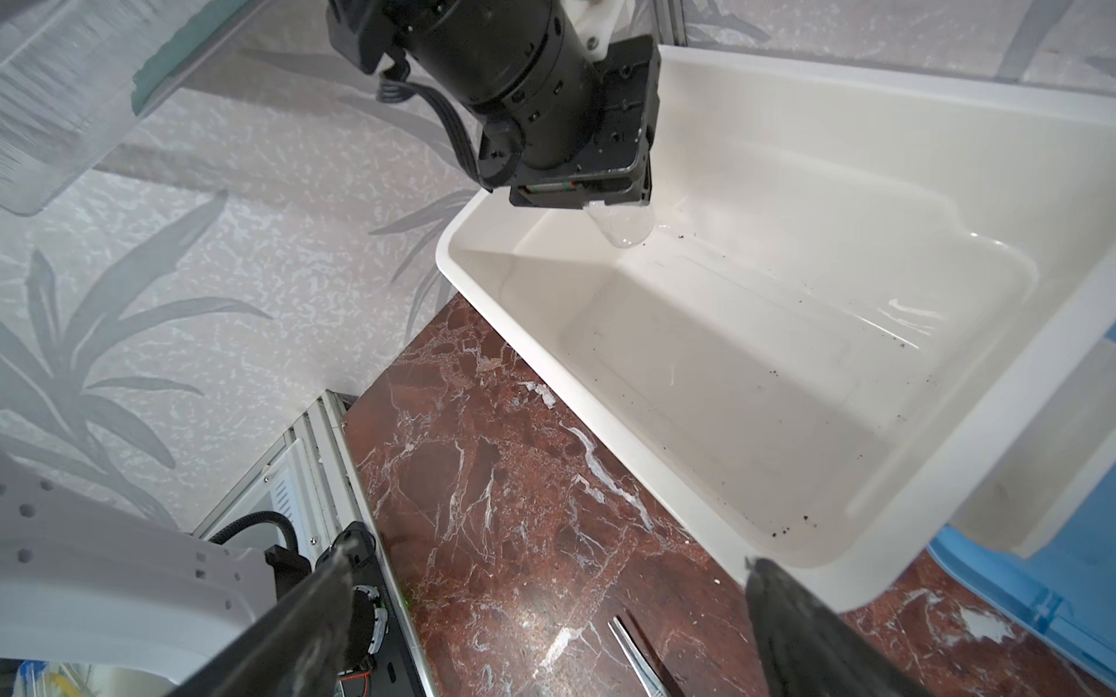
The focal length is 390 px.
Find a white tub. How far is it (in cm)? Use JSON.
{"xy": [811, 359], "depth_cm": 32.2}
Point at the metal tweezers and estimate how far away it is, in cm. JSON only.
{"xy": [641, 666], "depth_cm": 28.9}
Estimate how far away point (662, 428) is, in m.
0.354
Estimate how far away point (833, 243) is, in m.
0.295
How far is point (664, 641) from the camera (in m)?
0.290
